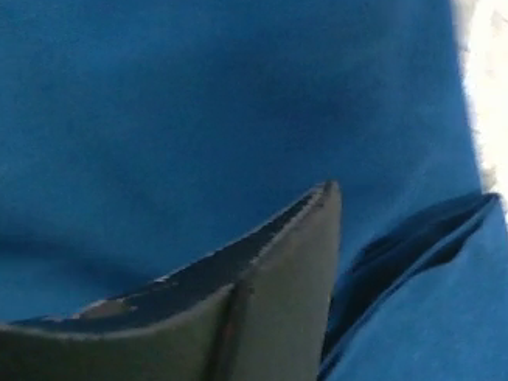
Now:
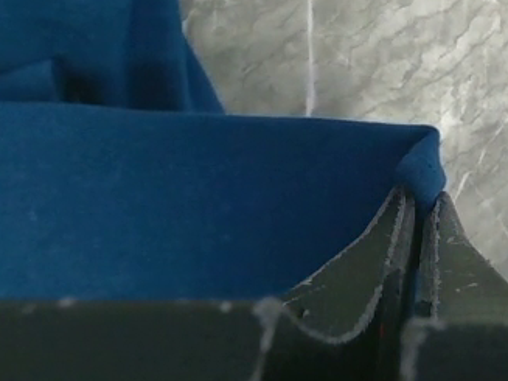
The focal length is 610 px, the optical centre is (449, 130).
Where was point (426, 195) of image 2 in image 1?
on the gripper
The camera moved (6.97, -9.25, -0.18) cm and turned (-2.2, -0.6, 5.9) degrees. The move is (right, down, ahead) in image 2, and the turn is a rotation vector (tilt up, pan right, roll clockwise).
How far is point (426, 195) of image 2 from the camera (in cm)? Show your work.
Match in image 1: it moves with the camera, so can't triangulate
Depth by eye ≈ 13.6 cm
